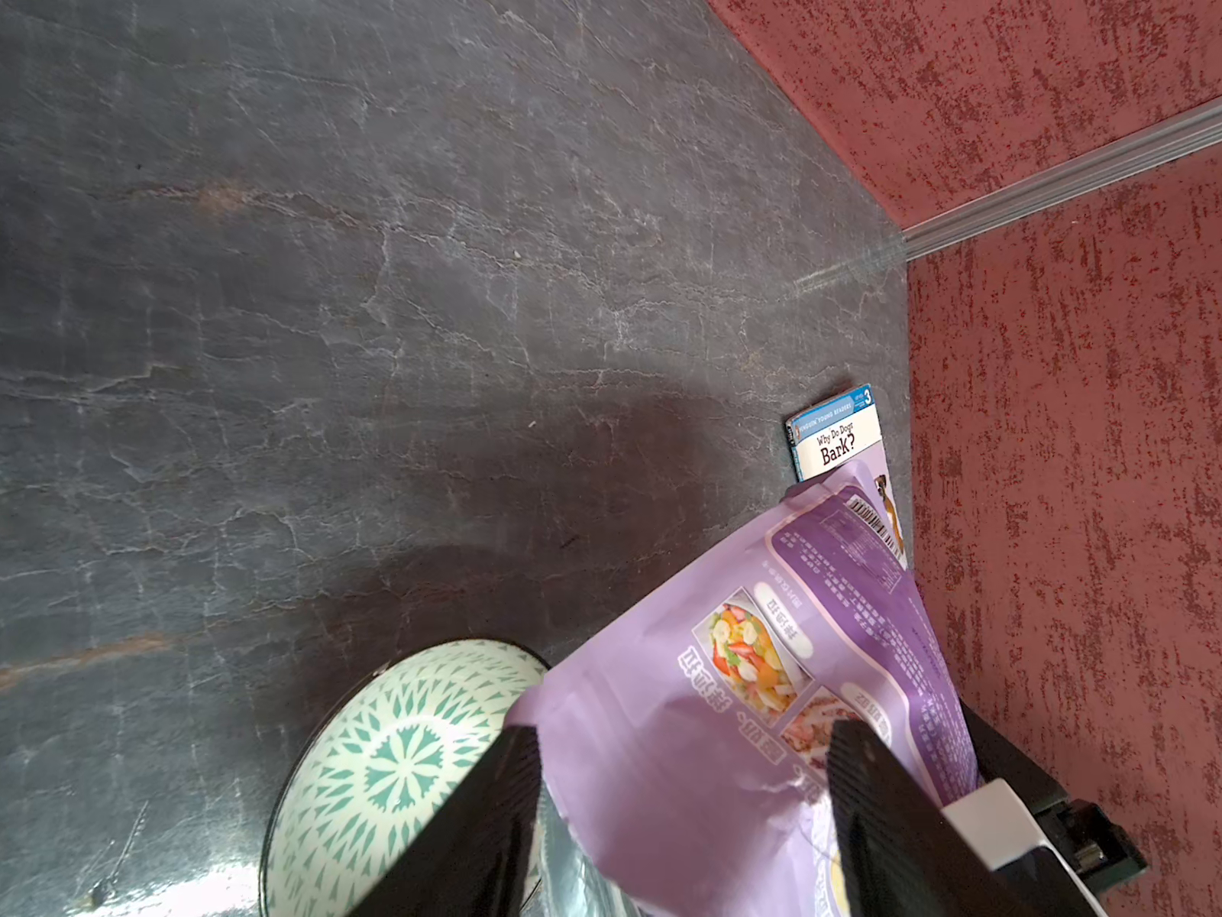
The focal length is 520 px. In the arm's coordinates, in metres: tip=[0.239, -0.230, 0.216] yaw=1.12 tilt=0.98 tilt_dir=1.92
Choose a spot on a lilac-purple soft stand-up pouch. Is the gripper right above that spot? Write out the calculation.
Lilac-purple soft stand-up pouch: at (687, 714)
Where the gripper would land: (362, 630)
Error right in the picture ≈ 0.054 m
Error up in the picture ≈ -0.015 m
Picture right, in the arm's axes = (cos(yaw), sin(yaw)) = (cos(1.12), sin(1.12)) = (0.436, 0.900)
Picture up, in the arm's axes = (-sin(yaw), cos(yaw)) = (-0.900, 0.436)
Move = error right × picture right + error up × picture up = 0.054 × (0.436, 0.900) + (-0.015) × (-0.900, 0.436) = (0.037, 0.042) m
New position = tip + move = (0.239, -0.230) + (0.037, 0.042) = (0.276, -0.188) m
Distance to move = √(0.037² + 0.042²) = 0.056 m
Lined up (within 0.02 m)? 0.056 ≥ 0.02, so no
